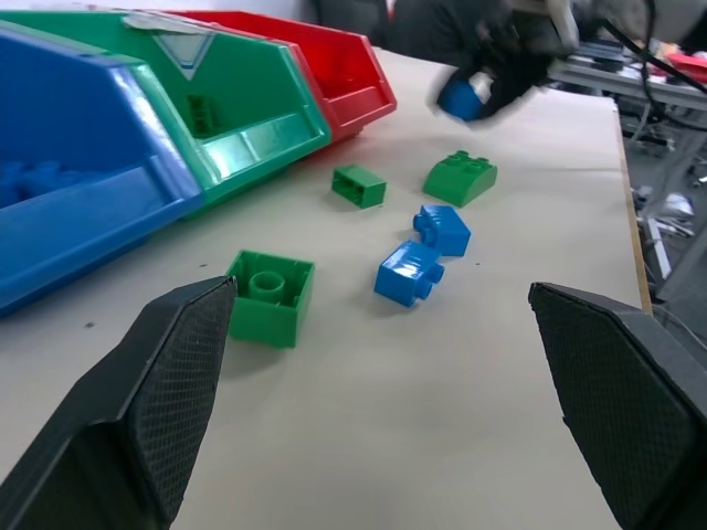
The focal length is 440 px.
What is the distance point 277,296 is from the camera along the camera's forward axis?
0.164 meters

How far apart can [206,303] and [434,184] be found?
24.8 centimetres

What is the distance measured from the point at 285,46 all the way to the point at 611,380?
11.21 inches

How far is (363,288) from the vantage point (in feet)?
0.666

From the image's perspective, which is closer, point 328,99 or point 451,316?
point 451,316

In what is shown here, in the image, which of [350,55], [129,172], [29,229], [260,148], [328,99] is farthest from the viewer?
[350,55]

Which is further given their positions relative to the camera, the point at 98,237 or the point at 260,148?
the point at 260,148

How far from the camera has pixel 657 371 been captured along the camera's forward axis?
62 millimetres

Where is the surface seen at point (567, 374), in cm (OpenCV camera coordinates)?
(4.3, 2.2, 8.6)

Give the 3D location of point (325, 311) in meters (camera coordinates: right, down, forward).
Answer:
(-0.011, 0.019, 0.185)

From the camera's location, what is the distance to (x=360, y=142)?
371 millimetres

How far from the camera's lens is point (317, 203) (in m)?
0.271

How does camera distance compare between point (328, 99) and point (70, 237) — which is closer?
point (70, 237)

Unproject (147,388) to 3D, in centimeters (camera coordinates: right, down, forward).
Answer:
(-2.9, 1.7, 6.0)

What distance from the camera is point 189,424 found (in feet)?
0.240

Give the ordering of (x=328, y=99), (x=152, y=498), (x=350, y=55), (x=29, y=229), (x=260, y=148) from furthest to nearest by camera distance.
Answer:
(x=350, y=55) → (x=328, y=99) → (x=260, y=148) → (x=29, y=229) → (x=152, y=498)

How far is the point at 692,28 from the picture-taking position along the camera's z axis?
11.83 inches

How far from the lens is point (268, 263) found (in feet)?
0.574

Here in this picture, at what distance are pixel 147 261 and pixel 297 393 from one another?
4.01 inches

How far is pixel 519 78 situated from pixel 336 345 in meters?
0.288

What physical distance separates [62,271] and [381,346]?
116 mm

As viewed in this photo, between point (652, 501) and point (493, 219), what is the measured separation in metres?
0.238

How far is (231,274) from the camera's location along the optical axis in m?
0.168
